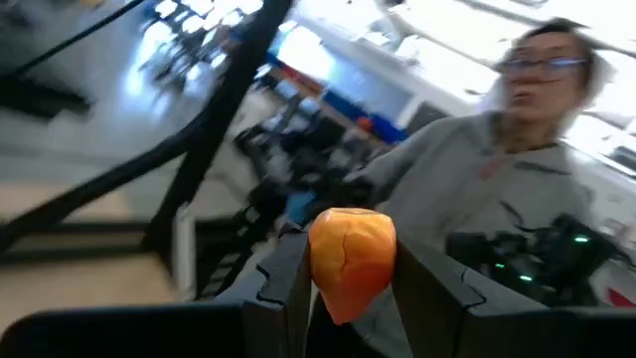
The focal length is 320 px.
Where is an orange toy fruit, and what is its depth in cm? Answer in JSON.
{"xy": [352, 233], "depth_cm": 8.6}
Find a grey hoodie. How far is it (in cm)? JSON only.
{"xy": [427, 175], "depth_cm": 71.4}
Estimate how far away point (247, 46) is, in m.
0.45
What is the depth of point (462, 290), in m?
0.06
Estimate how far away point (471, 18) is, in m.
3.91
